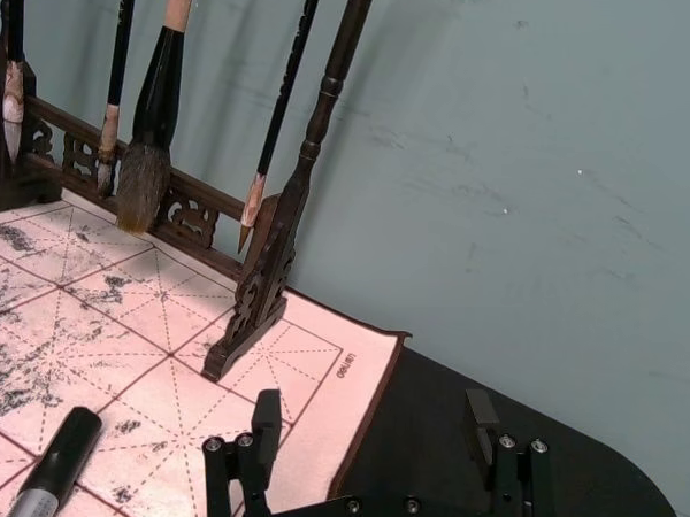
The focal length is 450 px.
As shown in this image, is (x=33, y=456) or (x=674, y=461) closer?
(x=33, y=456)

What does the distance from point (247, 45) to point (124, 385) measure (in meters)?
0.293

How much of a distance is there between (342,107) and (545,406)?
0.328 metres

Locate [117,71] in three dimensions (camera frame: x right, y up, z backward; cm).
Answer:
(-15.2, 12.5, -30.3)

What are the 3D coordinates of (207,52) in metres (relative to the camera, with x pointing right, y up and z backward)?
(-0.123, 0.185, -0.406)

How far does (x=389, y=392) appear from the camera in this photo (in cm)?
35.9

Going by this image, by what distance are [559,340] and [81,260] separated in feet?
1.348

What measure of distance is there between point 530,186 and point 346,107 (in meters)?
0.166

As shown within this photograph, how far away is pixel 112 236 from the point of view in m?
0.414

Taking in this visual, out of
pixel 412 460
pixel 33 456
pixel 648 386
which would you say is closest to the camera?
pixel 33 456

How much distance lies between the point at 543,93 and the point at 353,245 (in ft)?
0.656

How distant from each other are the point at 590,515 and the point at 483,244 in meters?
0.214

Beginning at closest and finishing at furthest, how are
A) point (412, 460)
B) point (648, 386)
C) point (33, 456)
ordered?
point (33, 456), point (412, 460), point (648, 386)

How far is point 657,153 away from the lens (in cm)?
33.0

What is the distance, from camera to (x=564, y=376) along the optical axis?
1.317ft

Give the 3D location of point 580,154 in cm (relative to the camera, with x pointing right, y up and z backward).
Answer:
(18.2, 8.1, -34.6)

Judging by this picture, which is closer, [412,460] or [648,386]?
[412,460]

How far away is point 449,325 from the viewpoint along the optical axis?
41.8 centimetres

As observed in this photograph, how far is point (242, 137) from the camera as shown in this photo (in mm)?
423

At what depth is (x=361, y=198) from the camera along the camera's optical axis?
407 millimetres

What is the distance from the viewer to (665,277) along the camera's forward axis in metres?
0.353

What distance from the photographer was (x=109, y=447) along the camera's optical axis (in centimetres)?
24.6

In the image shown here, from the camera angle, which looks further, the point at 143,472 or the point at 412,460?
the point at 412,460
